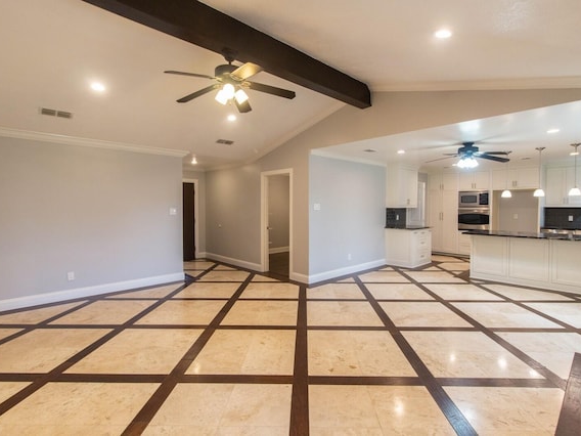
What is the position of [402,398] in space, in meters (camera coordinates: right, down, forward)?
(0.83, 1.34, 2.16)

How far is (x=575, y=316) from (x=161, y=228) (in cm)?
631

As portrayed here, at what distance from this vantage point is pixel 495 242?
210 inches

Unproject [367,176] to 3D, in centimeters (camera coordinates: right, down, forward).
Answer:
(168, -90, 634)

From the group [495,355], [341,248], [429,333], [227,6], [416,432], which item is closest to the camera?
[416,432]

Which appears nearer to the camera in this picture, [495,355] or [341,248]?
[495,355]

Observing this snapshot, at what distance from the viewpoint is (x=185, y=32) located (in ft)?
7.46

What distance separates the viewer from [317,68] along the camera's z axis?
10.5 ft

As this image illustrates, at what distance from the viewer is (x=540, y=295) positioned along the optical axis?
4527 mm

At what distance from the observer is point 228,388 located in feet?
7.64

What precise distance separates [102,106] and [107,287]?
2.83 meters

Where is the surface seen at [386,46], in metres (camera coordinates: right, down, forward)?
(0.87, -1.55, 2.64)

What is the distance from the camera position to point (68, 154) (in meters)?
4.53

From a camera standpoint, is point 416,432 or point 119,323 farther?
point 119,323

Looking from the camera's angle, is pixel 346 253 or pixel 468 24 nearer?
pixel 468 24

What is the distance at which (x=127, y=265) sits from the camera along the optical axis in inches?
200

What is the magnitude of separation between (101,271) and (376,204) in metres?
5.46

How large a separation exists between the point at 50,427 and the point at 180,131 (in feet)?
12.9

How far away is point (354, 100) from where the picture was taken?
3.80 metres

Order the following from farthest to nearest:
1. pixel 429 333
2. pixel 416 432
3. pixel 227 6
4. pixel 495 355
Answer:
pixel 429 333 > pixel 495 355 > pixel 227 6 > pixel 416 432

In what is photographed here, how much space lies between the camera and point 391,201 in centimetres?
677

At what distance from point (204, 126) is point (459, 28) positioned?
3.67 m

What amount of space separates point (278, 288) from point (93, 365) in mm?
2873
